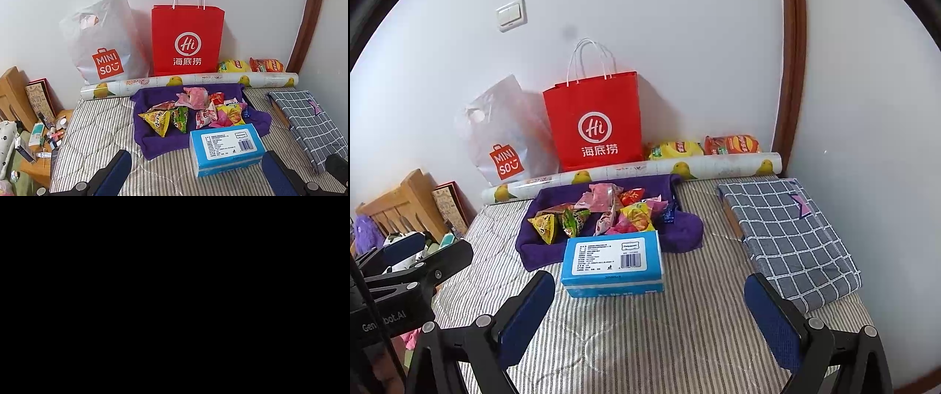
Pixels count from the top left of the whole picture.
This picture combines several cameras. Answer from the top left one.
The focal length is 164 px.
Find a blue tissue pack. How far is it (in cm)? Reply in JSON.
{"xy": [225, 148], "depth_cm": 32.8}
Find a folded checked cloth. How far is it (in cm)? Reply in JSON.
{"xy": [310, 125], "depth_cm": 44.3}
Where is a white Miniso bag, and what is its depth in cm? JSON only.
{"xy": [104, 48], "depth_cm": 41.2}
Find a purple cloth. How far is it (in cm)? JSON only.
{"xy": [157, 142], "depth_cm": 35.8}
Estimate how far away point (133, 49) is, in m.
0.456
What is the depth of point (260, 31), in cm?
62.7
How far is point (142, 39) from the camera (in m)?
0.555
